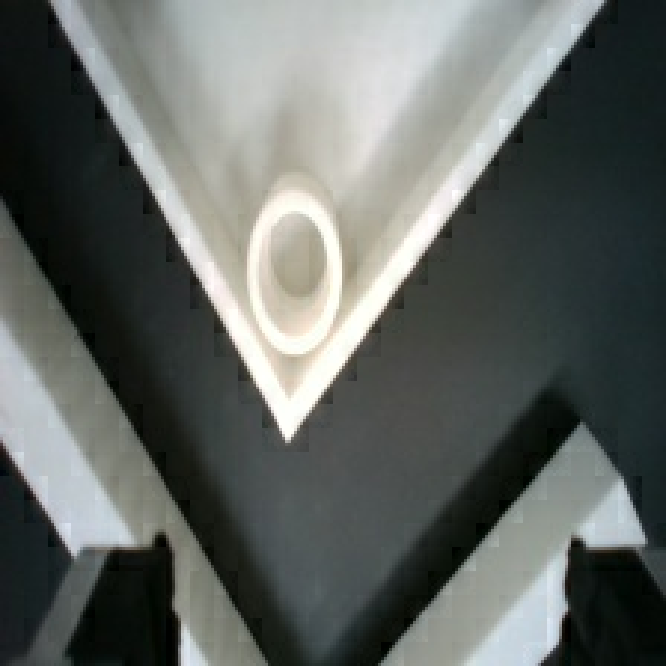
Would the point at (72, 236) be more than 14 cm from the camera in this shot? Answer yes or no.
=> Yes
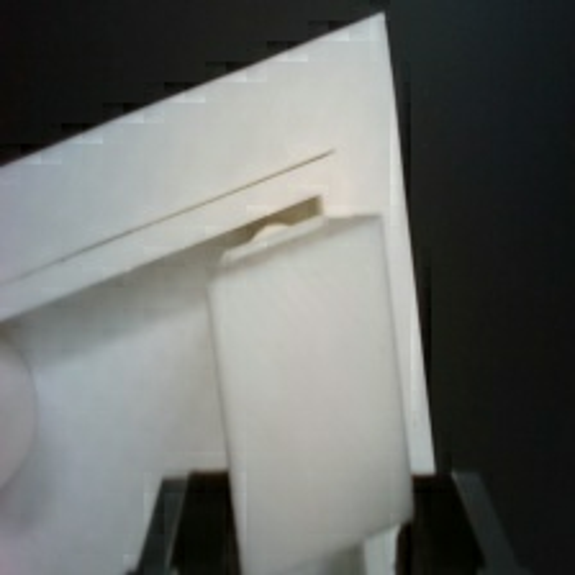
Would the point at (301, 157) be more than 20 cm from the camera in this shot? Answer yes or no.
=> No
